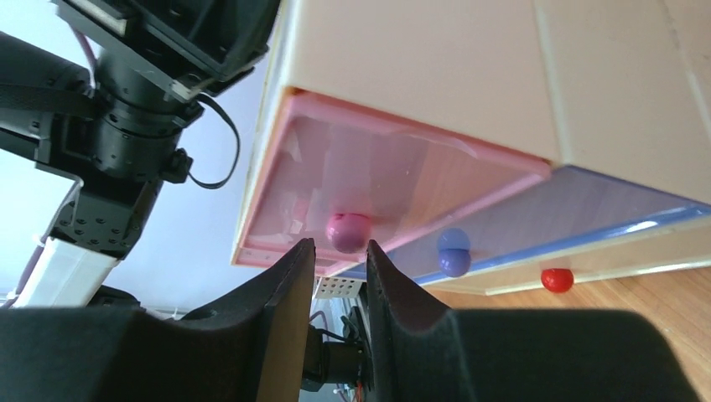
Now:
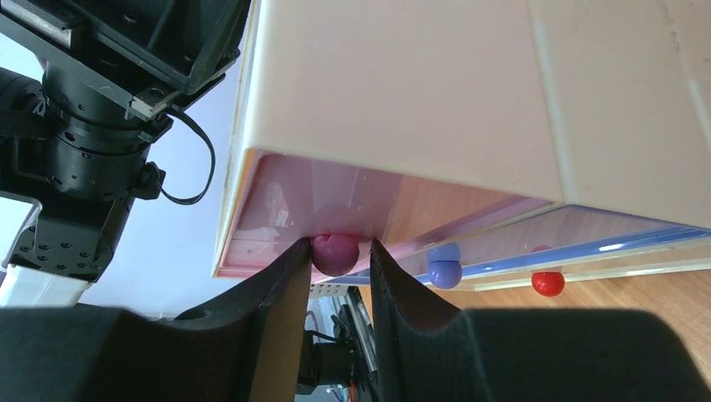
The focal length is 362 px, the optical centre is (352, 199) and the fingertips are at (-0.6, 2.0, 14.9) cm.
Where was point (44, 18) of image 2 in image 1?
[103, 9]
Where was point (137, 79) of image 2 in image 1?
[177, 66]
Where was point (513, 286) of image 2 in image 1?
[525, 289]
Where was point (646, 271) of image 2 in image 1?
[653, 271]
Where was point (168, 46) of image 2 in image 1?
[206, 38]
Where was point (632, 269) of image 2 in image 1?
[641, 267]
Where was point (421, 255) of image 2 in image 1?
[431, 243]
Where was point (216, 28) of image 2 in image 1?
[250, 21]
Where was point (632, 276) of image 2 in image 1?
[641, 277]
